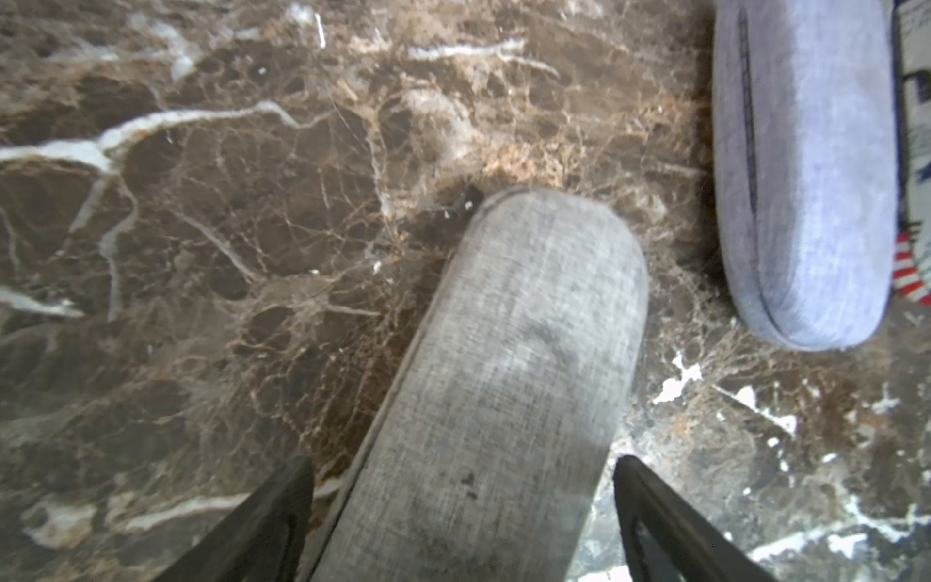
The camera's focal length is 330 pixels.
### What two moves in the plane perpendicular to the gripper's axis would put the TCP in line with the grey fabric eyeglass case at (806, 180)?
Right: 11.0 cm; up: 7.0 cm

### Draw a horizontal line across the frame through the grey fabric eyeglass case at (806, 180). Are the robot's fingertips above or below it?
Below

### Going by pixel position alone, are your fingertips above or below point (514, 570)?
Above

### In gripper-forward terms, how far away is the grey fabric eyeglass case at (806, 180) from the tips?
4.5 cm

